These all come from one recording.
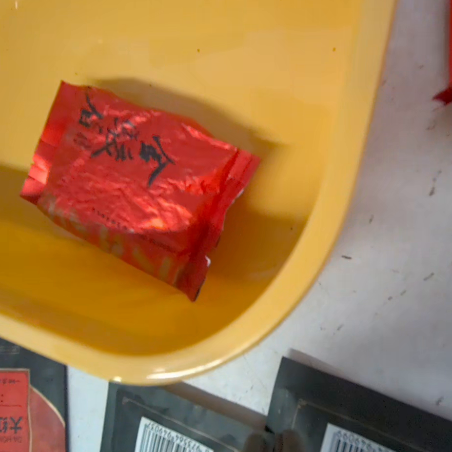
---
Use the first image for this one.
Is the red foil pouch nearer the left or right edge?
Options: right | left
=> left
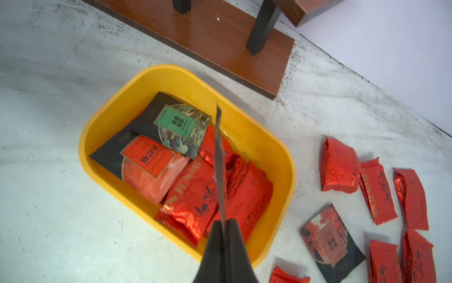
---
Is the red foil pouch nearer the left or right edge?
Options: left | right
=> right
